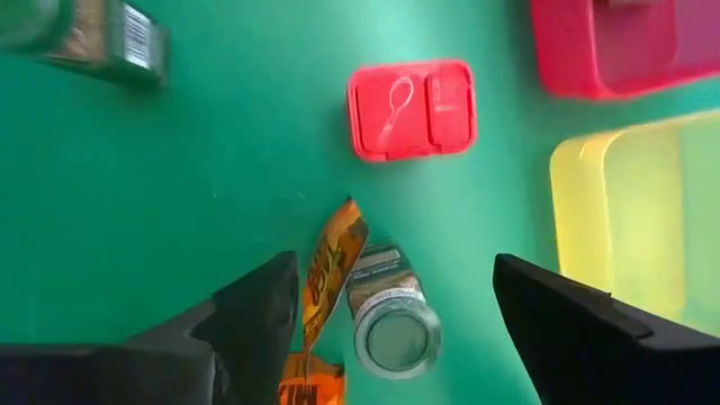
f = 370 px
Going 30 millimetres along the direction the fingers point: short of the round jar still? Return a boolean. Answer: True
Going 50 millimetres along the direction the fingers point: short of the pink tin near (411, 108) still? Return a boolean. Answer: True
do i go right to grab the pink tin? Return a boolean. Answer: True
Up-down offset from the TCP line to the round jar, per the wrist camera, in millimeters? Answer: 58 down
Gripper vs the pink tin in the camera picture: move up or move down to point straight at it? Answer: up
